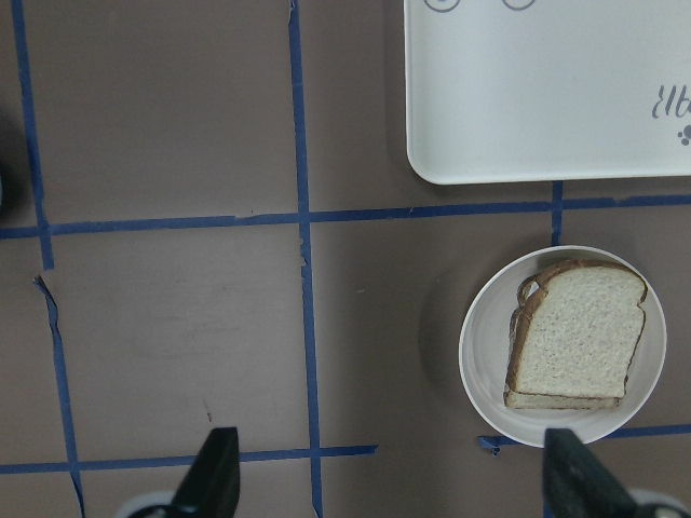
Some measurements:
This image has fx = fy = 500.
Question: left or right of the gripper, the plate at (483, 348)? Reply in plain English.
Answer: Relative to the end effector, the plate at (483, 348) falls on the right.

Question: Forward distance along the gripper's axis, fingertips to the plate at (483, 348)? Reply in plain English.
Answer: In the gripper's forward direction, the gap from the tips to the plate at (483, 348) measures 30.6 cm.

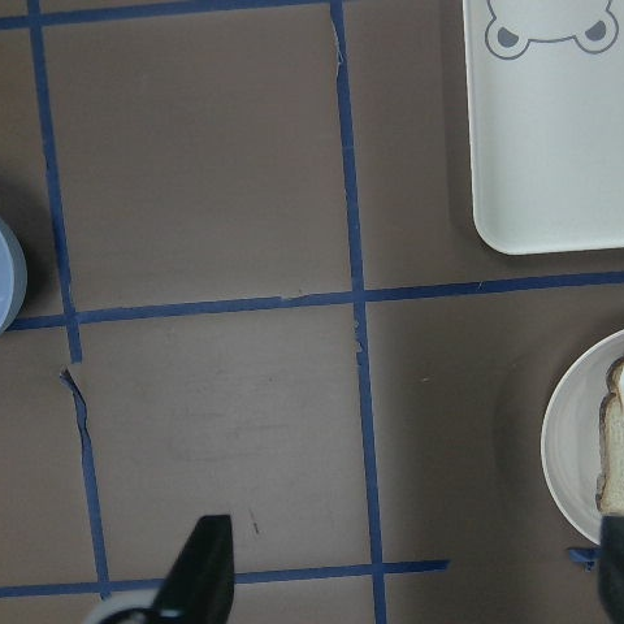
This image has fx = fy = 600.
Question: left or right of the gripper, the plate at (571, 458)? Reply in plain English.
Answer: Relative to the end effector, the plate at (571, 458) falls on the right.

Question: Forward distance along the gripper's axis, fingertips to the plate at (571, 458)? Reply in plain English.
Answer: In the gripper's forward direction, the gap from the tips to the plate at (571, 458) measures 34.0 cm.

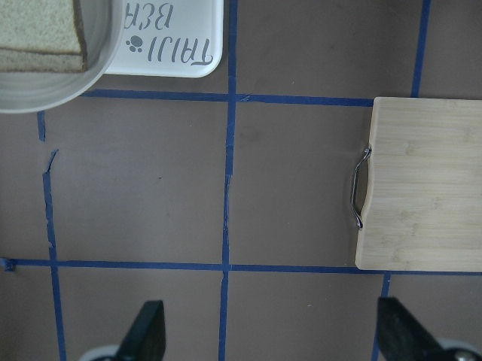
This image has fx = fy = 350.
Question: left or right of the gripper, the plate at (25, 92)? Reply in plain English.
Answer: Relative to the end effector, the plate at (25, 92) falls on the left.

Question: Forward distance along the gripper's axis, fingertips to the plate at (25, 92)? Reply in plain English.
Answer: In the gripper's forward direction, the gap from the tips to the plate at (25, 92) measures 17.9 cm.

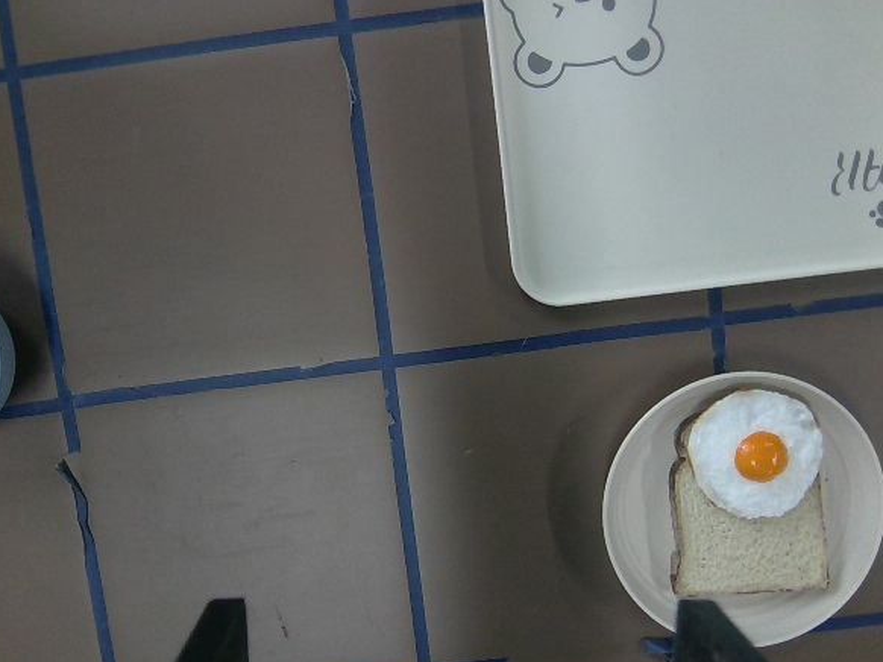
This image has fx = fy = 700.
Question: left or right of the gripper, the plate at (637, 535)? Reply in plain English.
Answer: Relative to the end effector, the plate at (637, 535) falls on the right.

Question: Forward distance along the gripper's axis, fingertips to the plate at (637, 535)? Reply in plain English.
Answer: In the gripper's forward direction, the gap from the tips to the plate at (637, 535) measures 35.0 cm.

